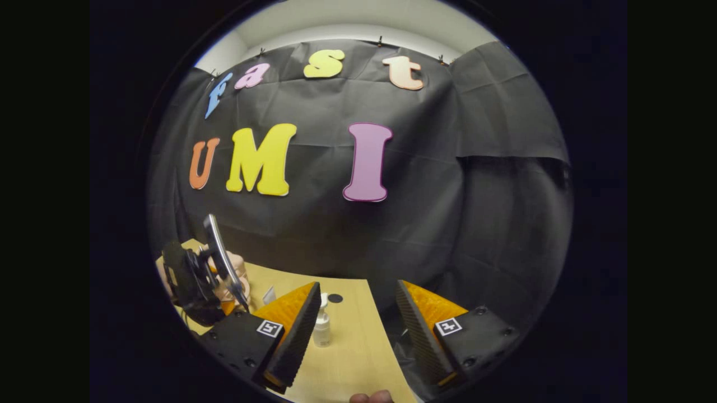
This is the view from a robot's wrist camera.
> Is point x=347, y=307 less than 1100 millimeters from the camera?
Yes
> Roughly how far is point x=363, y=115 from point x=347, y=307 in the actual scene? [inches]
About 33.4 inches.
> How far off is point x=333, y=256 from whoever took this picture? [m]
It's 0.768 meters away.
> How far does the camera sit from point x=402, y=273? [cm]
About 80.3 centimeters from the camera.
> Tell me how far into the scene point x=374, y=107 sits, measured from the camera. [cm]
Roughly 63.5 centimeters.
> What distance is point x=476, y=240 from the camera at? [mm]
Roughly 659 millimeters from the viewpoint.
